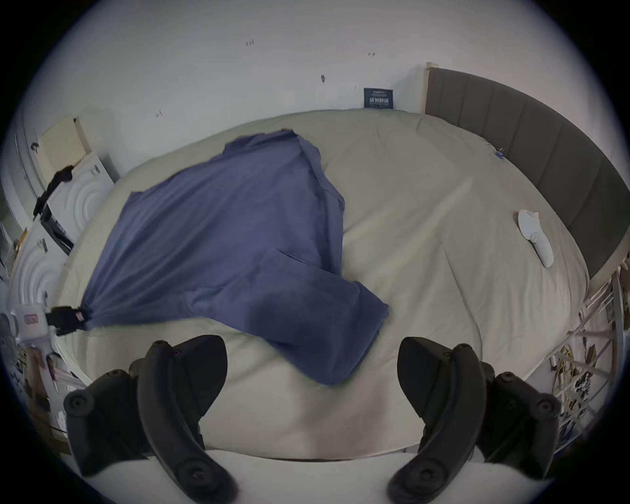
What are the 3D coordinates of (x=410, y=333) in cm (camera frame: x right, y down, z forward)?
(9.8, 8.4, 16.5)

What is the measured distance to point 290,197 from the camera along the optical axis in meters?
0.29

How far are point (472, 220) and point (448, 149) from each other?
1.011ft

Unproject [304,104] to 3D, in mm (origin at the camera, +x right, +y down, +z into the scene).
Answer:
(-59, -789, 795)

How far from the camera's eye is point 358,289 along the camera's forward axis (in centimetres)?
18.4

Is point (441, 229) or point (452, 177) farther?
point (452, 177)

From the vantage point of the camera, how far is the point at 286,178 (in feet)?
1.08

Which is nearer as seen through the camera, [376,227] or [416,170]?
[376,227]

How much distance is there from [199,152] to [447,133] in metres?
0.94

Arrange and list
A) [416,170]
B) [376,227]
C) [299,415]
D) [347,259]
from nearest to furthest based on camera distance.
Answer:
1. [299,415]
2. [347,259]
3. [376,227]
4. [416,170]

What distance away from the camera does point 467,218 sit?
250 millimetres

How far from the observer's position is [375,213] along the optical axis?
0.27 metres

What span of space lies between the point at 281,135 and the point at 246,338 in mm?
501

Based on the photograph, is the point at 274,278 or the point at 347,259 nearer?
the point at 274,278

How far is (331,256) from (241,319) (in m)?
0.13

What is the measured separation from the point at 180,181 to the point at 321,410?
0.55m

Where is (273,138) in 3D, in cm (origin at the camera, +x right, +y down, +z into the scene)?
(-11.7, -31.9, 45.4)

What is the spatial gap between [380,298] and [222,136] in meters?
0.88

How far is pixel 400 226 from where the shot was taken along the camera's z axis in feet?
0.82

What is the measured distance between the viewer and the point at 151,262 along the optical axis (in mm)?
244

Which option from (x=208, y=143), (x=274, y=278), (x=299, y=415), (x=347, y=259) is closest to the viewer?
(x=299, y=415)

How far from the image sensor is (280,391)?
14.3 cm

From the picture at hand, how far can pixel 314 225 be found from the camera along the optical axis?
25.5cm
